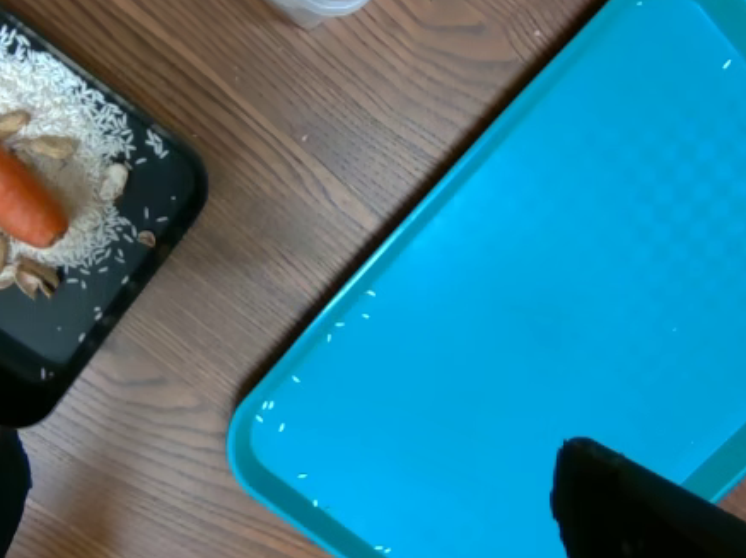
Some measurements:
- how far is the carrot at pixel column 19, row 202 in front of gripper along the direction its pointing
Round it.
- 19 cm
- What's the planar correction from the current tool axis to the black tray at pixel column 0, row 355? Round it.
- 17 cm to the left; 12 cm down
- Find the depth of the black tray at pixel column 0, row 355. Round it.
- 33 cm
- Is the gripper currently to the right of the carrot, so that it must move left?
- yes
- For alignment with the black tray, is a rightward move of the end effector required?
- no
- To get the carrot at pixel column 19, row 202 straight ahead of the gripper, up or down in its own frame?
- down
